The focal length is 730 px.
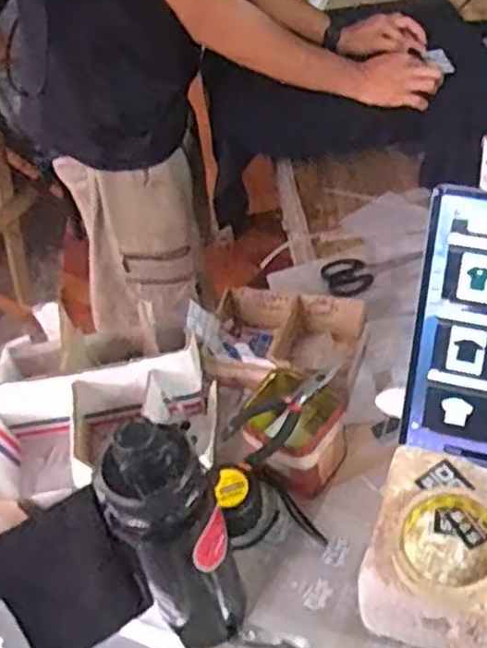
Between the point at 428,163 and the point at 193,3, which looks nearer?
the point at 193,3

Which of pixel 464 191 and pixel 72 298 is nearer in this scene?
pixel 464 191

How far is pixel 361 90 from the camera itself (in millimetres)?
1071

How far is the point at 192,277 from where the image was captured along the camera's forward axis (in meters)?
1.30

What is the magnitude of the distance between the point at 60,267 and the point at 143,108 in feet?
4.08

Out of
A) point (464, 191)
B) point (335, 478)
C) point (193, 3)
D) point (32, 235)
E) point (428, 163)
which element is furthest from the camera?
point (32, 235)

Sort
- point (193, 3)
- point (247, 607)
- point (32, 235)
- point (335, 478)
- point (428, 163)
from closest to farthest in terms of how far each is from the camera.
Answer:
point (247, 607) → point (335, 478) → point (193, 3) → point (428, 163) → point (32, 235)

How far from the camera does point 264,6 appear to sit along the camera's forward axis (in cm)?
122.5

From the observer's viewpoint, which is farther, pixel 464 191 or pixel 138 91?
pixel 138 91

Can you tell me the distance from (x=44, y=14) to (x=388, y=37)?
0.55 meters

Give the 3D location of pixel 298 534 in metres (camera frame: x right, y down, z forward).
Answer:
(0.056, 0.211, 0.733)

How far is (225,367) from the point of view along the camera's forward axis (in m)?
0.85

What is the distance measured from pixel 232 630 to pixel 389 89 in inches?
30.91

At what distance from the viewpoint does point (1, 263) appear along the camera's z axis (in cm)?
214.6

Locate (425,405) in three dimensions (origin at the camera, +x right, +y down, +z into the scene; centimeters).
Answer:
(16.5, 7.4, 64.8)

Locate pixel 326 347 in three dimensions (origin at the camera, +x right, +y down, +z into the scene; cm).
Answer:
(10.0, 2.8, 86.7)

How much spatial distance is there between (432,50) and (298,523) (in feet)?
2.79

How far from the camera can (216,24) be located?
101.5cm

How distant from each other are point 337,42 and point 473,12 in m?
0.57

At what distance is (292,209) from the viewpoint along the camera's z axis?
117.8cm

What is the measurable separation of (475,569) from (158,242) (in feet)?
2.55

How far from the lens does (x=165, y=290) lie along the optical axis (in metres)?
1.34

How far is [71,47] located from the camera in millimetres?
1039
